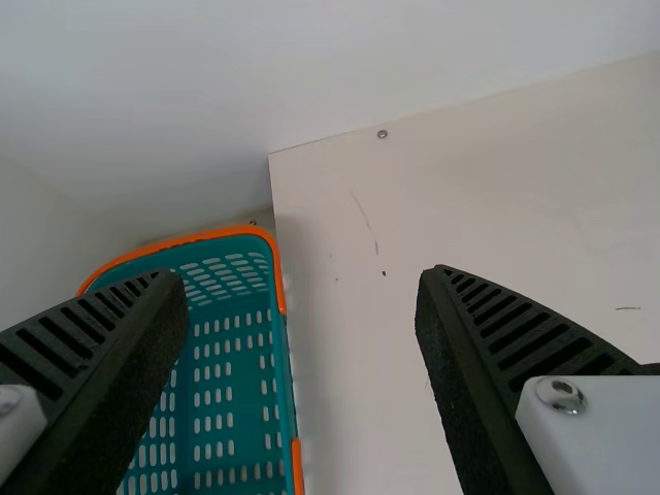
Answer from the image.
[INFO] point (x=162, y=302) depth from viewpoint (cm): 10
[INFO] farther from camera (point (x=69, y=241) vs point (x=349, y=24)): point (x=69, y=241)
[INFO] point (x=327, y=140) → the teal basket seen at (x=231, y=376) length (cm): 39
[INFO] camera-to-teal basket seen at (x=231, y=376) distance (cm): 62
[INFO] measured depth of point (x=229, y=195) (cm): 68
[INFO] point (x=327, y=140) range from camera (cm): 59
